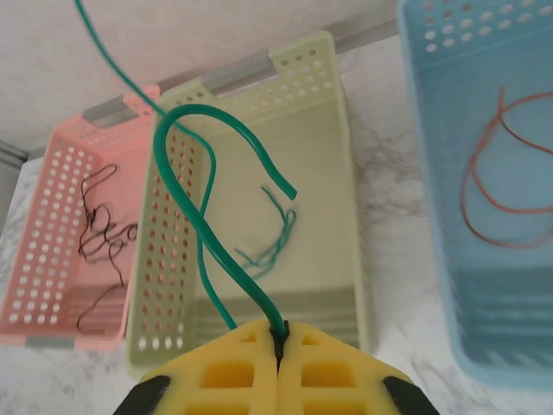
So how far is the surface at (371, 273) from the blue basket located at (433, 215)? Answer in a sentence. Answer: Measured in 3D, the distance from the surface at (371, 273) to the blue basket located at (433, 215) is 0.103 m.
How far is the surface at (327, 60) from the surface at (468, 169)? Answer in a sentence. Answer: A straight line from the surface at (327, 60) to the surface at (468, 169) would be 0.165 m long.
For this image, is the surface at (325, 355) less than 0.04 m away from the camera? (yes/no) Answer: no
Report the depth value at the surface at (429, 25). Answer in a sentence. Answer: The distance between the lens and the surface at (429, 25) is 0.296 m.
